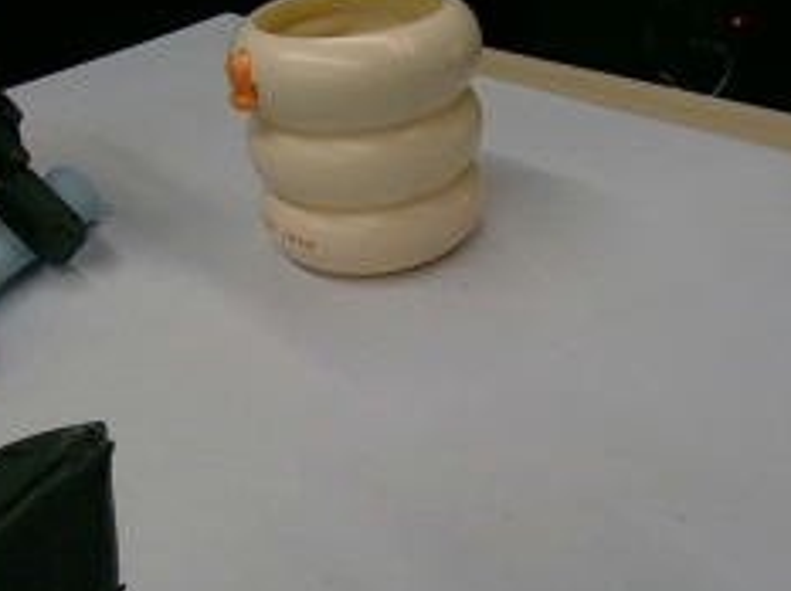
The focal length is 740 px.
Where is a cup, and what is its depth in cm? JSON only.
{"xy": [354, 59], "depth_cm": 26.4}
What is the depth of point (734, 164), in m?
0.374
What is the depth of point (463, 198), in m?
0.317
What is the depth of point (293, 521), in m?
0.229
